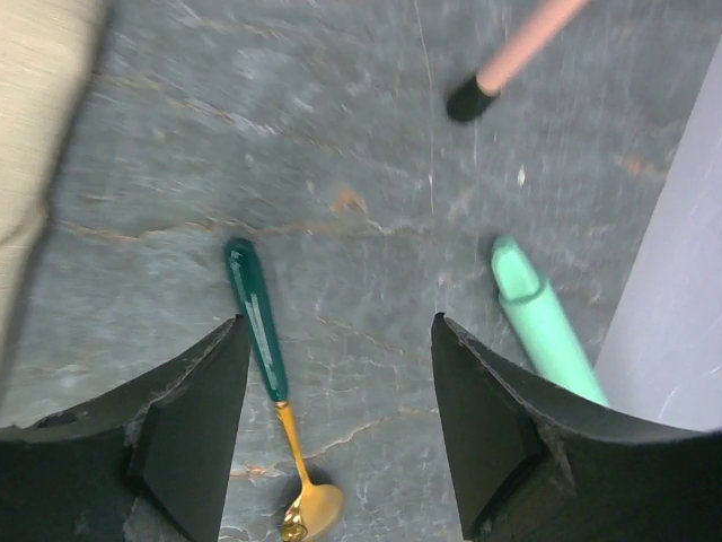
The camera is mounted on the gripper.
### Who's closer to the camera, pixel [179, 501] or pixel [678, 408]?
Pixel [179, 501].

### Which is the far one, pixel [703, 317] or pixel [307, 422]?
Pixel [703, 317].

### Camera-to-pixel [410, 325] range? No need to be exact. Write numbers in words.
Eleven inches.

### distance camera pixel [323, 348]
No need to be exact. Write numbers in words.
Ten inches.

